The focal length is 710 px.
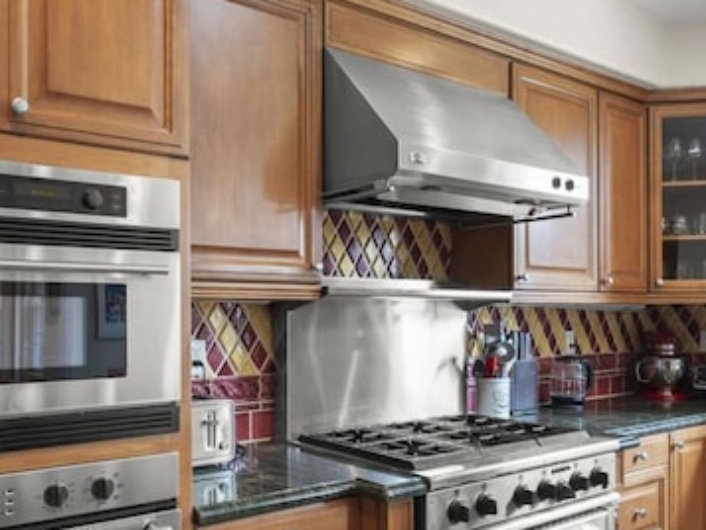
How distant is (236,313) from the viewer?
2.38 m

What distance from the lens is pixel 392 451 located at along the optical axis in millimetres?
2145

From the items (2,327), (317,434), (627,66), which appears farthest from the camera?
(627,66)

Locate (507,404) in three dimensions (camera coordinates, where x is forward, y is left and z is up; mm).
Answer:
(2939, -623, -572)

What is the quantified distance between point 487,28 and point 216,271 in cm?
148

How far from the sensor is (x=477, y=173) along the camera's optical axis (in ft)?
7.51

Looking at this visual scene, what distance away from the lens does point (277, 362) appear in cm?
244

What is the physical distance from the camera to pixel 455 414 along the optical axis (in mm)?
2893

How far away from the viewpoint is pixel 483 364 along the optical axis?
298cm

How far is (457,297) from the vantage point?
2725 mm

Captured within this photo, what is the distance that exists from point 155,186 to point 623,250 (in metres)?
2.43

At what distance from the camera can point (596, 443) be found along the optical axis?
8.13 ft

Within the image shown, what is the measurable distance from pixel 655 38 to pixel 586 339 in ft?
4.74

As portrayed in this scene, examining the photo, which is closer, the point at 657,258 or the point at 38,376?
the point at 38,376

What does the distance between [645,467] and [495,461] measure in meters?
1.08

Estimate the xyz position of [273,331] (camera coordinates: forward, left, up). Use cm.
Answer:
(245, 28, -23)

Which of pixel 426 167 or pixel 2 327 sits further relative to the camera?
pixel 426 167

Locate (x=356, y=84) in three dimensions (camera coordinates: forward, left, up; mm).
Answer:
(2233, -7, 550)

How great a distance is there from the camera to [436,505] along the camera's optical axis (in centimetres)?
195

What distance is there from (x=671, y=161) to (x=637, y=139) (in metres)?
0.22

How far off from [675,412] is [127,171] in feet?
8.83

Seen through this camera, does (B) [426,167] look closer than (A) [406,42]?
Yes

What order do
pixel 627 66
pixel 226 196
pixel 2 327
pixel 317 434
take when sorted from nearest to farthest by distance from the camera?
pixel 2 327, pixel 226 196, pixel 317 434, pixel 627 66
